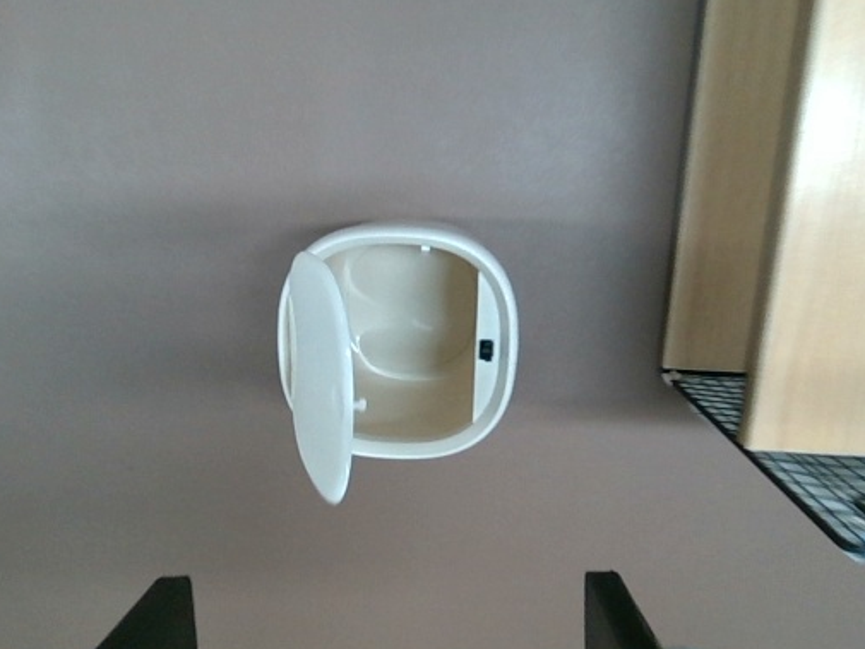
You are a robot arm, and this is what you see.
Prompt: Looking at this frame, how far are the fingertips from the crate seen at [857, 185]?
Response: The fingertips are 29.0 centimetres from the crate seen at [857, 185].

Prompt: Robot, how far are your fingertips from the trash can seen at [425, 341]?
Response: Distance is 34.8 centimetres.

